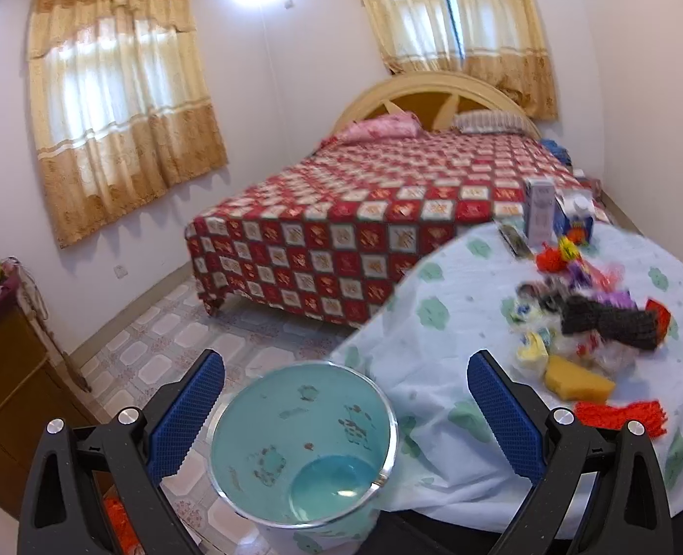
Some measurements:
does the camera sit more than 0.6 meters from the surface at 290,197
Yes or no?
Yes

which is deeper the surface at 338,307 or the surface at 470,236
The surface at 338,307

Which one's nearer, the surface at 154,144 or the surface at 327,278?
The surface at 327,278

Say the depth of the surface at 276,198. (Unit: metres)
1.204 meters

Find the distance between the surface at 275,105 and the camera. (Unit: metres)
2.722 meters

